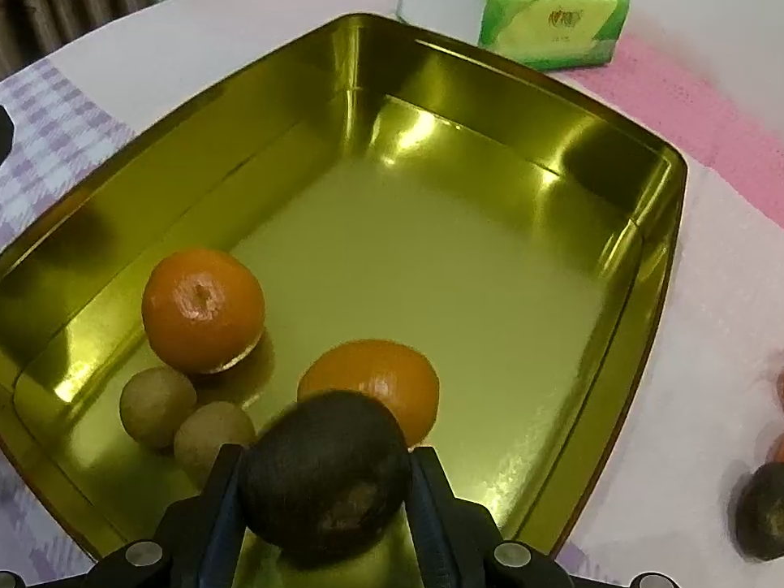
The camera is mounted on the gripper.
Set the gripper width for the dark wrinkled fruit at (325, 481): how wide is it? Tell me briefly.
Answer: The width of the dark wrinkled fruit at (325, 481) is 3.4 cm.
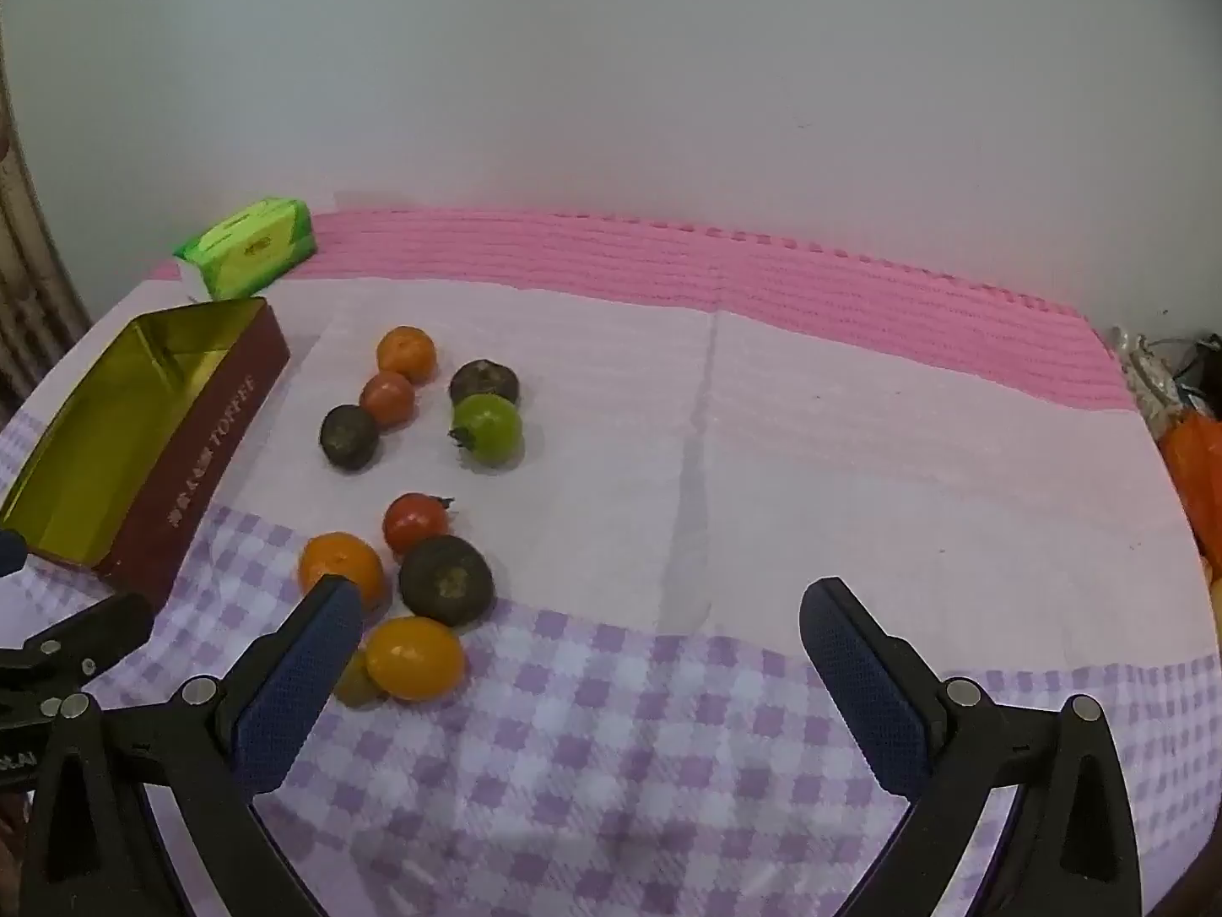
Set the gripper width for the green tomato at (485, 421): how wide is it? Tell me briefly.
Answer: The width of the green tomato at (485, 421) is 4.0 cm.
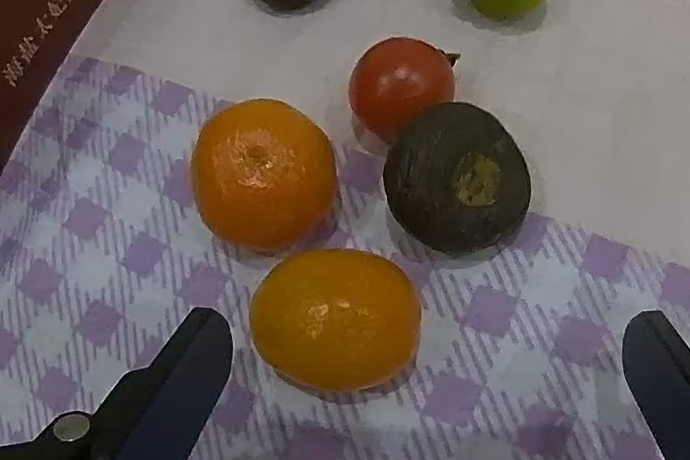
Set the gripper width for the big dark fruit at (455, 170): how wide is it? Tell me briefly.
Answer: The width of the big dark fruit at (455, 170) is 3.8 cm.
